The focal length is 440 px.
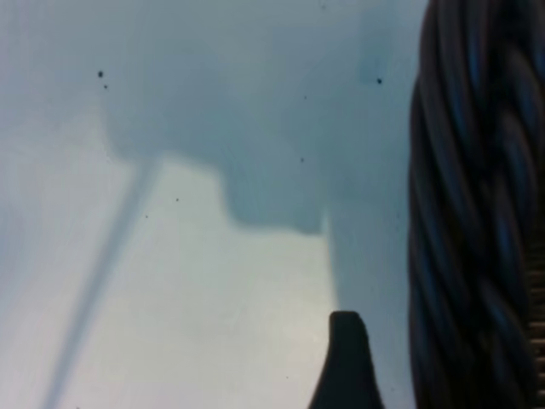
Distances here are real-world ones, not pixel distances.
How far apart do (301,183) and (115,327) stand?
0.097 metres

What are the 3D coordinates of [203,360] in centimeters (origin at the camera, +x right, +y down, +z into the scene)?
(-3.0, 6.9, 18.2)

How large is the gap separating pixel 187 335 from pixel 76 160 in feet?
0.270

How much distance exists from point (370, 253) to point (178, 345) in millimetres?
87

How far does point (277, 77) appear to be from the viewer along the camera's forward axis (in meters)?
0.161

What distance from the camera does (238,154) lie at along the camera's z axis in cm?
16.6

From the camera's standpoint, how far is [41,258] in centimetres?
17.9

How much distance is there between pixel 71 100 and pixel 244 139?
0.067 metres

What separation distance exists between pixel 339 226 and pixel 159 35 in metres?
0.097

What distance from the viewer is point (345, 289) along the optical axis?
0.172m

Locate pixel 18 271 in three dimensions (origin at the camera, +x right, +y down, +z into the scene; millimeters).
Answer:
(-106, 32, 181)

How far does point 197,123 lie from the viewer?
165mm

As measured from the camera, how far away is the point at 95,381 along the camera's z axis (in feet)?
0.613

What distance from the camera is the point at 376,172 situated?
164mm

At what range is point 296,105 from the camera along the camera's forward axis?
16.2 centimetres

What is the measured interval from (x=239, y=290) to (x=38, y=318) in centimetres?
8.5

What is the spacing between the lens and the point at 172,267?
17.5cm

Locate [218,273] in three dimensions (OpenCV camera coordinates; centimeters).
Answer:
(-2.4, 3.2, 17.5)
